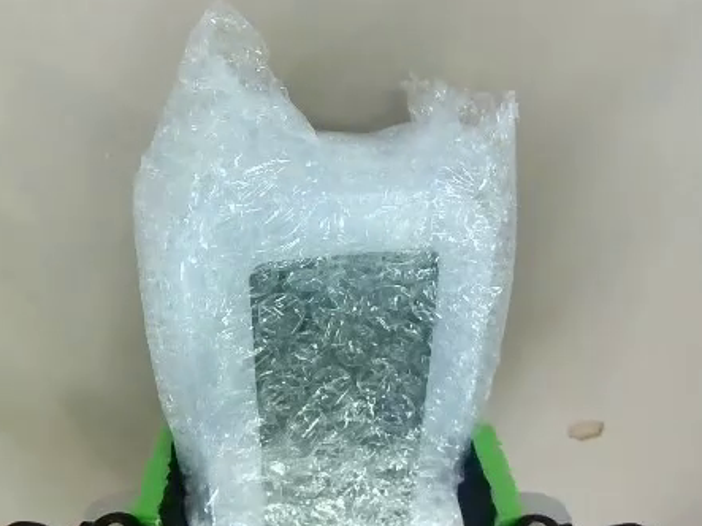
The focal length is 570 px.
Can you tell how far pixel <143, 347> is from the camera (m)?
I'd estimate 0.170m.
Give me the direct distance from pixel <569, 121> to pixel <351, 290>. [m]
About 0.099m.
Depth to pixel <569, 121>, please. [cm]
Estimated at 16.3cm.
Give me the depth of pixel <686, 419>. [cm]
Its depth is about 21.2cm.
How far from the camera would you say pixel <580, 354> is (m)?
It's about 0.192m away.
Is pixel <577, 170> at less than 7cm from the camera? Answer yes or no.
No
